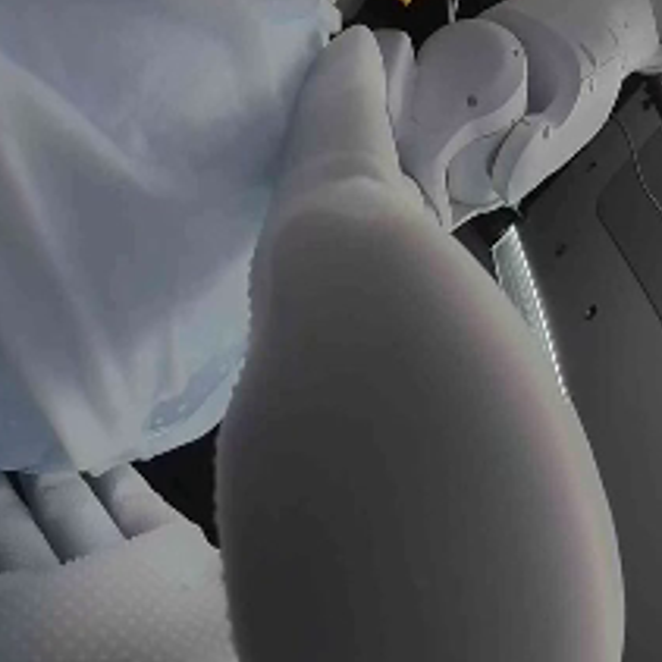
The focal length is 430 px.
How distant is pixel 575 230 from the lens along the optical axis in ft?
7.613

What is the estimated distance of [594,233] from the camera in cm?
217.3

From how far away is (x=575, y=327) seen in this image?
201.3 cm

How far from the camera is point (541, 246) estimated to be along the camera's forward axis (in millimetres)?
2520

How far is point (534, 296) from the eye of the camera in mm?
2377
